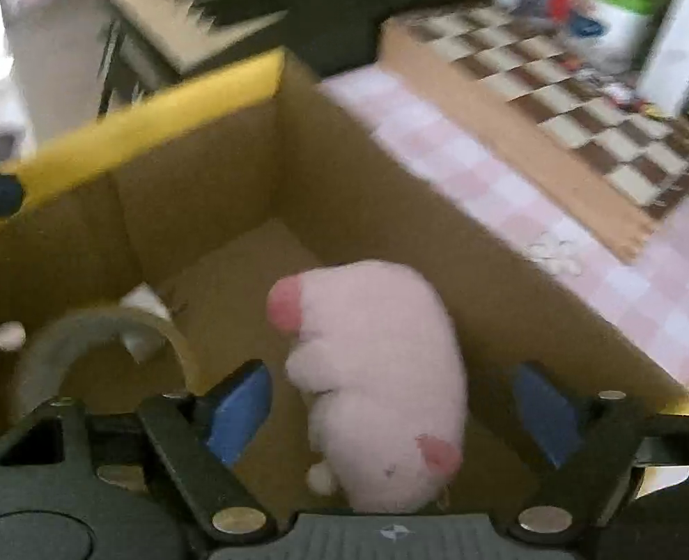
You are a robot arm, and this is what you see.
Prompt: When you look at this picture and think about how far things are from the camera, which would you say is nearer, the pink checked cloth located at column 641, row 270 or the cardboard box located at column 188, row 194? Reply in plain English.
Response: The cardboard box is closer.

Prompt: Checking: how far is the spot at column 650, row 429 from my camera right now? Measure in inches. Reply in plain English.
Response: It's roughly 3.1 in from the lens.

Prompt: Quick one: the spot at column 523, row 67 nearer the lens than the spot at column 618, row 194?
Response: No.

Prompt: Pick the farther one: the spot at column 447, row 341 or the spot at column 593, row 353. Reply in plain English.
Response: The spot at column 447, row 341 is deeper.

